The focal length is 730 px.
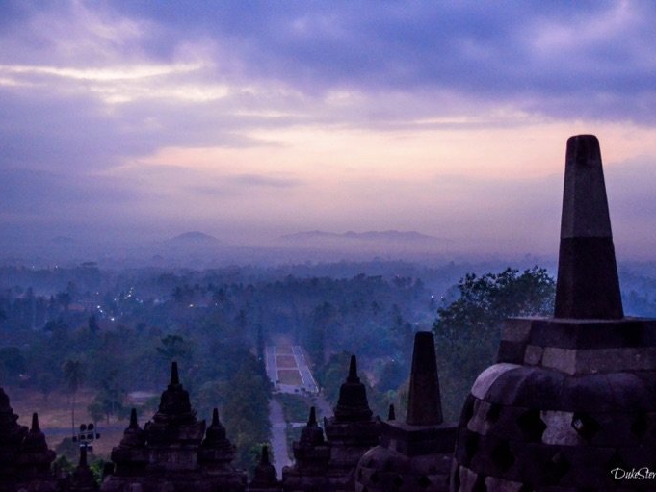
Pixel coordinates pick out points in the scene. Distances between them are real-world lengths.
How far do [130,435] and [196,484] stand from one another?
220cm

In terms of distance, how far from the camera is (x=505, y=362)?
5641mm

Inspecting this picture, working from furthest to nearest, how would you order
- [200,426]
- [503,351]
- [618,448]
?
[200,426]
[503,351]
[618,448]

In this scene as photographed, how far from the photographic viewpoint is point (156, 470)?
46.3 feet

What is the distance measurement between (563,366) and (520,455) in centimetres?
70

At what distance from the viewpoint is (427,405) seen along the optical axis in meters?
8.86

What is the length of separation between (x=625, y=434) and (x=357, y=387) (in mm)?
9664

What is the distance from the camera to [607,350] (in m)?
5.10

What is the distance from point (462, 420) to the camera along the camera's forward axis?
5.66 meters

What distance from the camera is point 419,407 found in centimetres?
887

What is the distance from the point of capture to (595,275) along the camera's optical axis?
5.52m

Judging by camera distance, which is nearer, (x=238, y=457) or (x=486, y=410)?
(x=486, y=410)

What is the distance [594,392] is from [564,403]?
0.70ft

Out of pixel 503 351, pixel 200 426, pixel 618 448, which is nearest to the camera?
pixel 618 448

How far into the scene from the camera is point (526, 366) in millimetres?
5397

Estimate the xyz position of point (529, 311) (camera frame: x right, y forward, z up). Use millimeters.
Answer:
(11025, 39629, -3590)

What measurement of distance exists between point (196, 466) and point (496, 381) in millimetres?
10356

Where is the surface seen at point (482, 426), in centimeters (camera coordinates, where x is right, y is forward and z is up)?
(114, 535, -133)

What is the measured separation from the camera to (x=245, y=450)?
42.5m

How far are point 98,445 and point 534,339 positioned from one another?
2337 inches

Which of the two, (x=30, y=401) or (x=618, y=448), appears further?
(x=30, y=401)

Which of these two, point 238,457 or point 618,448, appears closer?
point 618,448

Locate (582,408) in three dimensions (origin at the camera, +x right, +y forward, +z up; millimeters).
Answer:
(1723, 4895, -1103)
